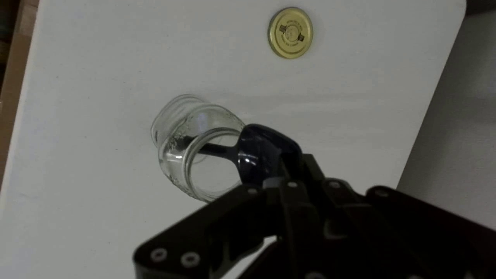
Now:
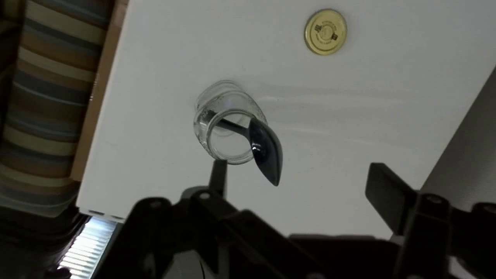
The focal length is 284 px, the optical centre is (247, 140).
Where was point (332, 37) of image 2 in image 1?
[299, 38]
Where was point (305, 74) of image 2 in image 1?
[274, 82]
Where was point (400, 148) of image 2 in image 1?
[374, 151]
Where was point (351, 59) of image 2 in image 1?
[319, 61]
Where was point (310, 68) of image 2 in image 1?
[279, 74]
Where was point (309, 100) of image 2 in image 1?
[280, 111]
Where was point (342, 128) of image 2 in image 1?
[318, 137]
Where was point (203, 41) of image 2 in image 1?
[149, 49]
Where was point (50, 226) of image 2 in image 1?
out of view
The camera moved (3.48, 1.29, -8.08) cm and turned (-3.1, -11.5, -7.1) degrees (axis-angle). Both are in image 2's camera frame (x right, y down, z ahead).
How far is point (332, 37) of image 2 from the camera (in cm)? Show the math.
Match in image 1: (299, 38)
Lens distortion: small
Without the rotation = (299, 38) rotated by (3.1, 11.5, 7.1) degrees = (377, 25)
Disparity in x = 377 − 332 = 45 px
Pixels from centre = 377 − 247 = 130 px
Depth = (focal length × move right − pixels from centre × move ahead) ÷ disparity = (284 × 3.48 − 130 × (-8.08)) ÷ 45 = (988.32 − (-1050.4)) ÷ 45 = 2038.72 ÷ 45 = 45.3 cm
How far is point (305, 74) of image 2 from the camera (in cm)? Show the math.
Match in image 1: (274, 82)
Lens distortion: small
Without the rotation = (274, 82) rotated by (3.1, 11.5, 7.1) degrees = (343, 71)
Disparity in x = 343 − 305 = 38 px
Pixels from centre = 343 − 247 = 96 px
Depth = (focal length × move right − pixels from centre × move ahead) ÷ disparity = (284 × 3.48 − 96 × (-8.08)) ÷ 38 = (988.32 − (-775.68)) ÷ 38 = 1764 ÷ 38 = 46.4 cm
